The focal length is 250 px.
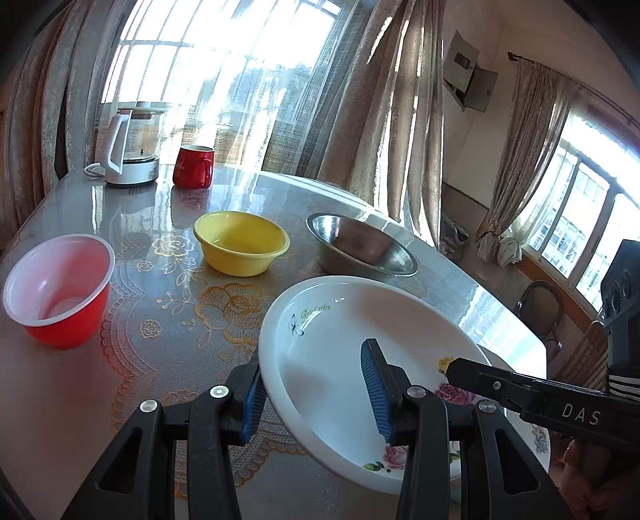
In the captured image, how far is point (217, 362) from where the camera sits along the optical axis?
0.566 feet

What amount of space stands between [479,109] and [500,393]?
2.418 m

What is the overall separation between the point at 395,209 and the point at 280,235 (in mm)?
977

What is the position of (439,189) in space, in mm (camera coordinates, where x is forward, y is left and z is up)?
(1342, -762, 566)

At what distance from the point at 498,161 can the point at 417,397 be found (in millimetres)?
2551

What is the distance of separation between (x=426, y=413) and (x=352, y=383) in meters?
0.075

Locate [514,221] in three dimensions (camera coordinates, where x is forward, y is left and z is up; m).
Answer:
(1.617, -1.743, 0.513)

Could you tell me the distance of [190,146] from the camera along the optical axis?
418mm

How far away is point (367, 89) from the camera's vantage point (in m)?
0.847

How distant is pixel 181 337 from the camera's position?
0.177m

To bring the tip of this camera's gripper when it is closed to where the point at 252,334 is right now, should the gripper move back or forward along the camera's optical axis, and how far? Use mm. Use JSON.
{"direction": "forward", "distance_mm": 80}

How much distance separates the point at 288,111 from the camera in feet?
2.950

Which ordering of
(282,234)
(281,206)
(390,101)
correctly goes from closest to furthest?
(282,234)
(281,206)
(390,101)

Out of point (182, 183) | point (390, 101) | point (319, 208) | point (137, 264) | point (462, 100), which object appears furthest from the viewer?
point (462, 100)

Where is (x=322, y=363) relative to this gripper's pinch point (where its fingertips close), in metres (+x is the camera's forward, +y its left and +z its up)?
(0.006, -0.003, -0.014)

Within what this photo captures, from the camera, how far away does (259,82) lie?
2.478ft

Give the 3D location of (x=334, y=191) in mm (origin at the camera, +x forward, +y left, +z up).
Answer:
(843, -59, 316)

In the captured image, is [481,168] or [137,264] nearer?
[137,264]

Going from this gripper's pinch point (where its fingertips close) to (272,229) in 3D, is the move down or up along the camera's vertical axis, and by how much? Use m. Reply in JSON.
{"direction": "up", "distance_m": 0.101}

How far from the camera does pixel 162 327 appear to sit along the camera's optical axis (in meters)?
0.176

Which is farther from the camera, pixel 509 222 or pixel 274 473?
pixel 509 222

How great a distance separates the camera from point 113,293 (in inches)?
6.95

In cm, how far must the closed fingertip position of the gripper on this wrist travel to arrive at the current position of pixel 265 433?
7.8

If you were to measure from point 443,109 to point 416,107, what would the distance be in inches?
12.94

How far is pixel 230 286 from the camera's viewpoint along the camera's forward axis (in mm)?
252

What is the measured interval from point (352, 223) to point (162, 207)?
326mm

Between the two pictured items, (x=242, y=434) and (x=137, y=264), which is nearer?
(x=242, y=434)
